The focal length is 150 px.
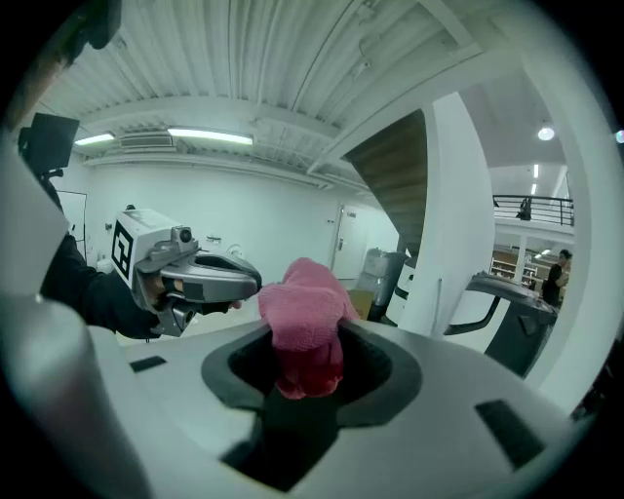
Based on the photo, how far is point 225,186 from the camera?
2.78 metres

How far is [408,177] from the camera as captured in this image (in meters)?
1.70

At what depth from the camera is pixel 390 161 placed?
1.69 metres

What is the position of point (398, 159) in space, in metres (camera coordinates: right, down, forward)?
(1.175, -1.148, 1.588)

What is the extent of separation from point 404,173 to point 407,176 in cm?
5.8

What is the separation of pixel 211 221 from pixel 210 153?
1.53 meters

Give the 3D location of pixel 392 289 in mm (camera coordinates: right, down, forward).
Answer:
(1291, 666, 2041)

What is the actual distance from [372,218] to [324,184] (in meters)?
1.90

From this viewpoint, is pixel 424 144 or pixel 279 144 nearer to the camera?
pixel 424 144

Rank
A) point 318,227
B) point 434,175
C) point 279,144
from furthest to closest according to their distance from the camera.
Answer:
1. point 318,227
2. point 279,144
3. point 434,175

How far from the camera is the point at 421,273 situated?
87.2 centimetres

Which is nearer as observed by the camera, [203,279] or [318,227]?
[203,279]

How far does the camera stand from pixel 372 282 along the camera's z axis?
2.21 m

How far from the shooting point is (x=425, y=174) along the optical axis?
1.46m

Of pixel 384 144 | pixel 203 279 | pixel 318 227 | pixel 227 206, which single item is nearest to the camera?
pixel 203 279

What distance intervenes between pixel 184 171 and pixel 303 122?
9.197ft

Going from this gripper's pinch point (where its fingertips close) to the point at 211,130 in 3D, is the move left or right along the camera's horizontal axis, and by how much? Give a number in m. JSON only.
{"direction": "left", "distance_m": 1.226}

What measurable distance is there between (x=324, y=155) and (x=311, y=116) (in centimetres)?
61.0

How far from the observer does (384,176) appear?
197.9 cm

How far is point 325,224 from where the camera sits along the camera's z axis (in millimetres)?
3630

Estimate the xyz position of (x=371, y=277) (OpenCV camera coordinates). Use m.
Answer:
(1.021, 0.492, 2.237)

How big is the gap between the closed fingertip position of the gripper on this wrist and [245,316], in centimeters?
253.7

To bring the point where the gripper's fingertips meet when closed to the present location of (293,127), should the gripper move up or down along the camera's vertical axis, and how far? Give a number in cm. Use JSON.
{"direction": "up", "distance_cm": 153.7}

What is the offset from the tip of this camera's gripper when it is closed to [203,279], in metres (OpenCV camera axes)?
(-0.092, -0.023, 0.013)

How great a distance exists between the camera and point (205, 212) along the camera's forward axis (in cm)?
272.4

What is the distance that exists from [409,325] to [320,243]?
289.5cm

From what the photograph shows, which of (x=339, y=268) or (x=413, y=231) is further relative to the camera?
(x=339, y=268)
